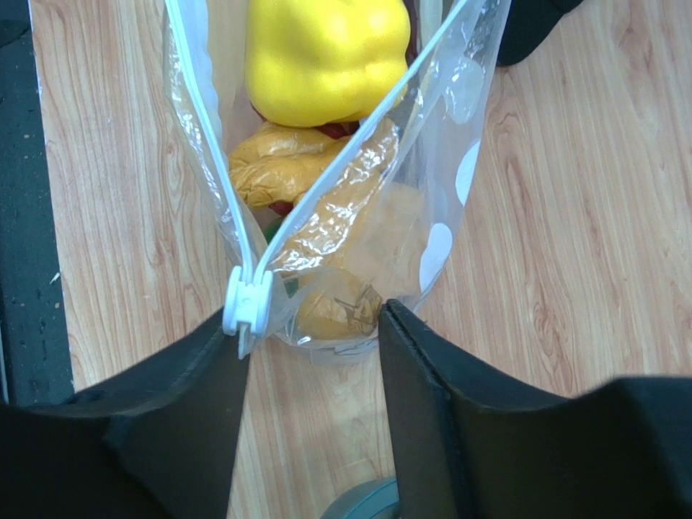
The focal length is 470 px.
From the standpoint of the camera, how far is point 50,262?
27.2 cm

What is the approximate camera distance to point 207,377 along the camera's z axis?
0.300ft

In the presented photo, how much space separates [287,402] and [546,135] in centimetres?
33.2

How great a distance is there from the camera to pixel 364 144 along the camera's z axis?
0.134 meters

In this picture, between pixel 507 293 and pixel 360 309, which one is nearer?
pixel 360 309

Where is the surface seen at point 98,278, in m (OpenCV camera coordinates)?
(-0.154, 0.012, 0.278)

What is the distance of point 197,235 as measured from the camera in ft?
1.000

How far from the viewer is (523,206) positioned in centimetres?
41.9

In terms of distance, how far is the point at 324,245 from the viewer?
12.8 centimetres

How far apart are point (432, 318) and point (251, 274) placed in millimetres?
270

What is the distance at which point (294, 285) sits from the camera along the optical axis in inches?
4.97

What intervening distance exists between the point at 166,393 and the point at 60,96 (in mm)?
285

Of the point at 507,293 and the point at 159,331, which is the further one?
the point at 507,293

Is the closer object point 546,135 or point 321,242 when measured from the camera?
point 321,242

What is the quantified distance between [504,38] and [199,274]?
324 millimetres

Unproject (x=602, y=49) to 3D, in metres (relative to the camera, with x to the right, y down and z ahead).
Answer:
(0.259, -0.213, 0.484)

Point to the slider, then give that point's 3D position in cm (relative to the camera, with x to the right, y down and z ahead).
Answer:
[246, 308], at (-2.5, 1.2, 11.5)

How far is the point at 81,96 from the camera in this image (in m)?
0.285
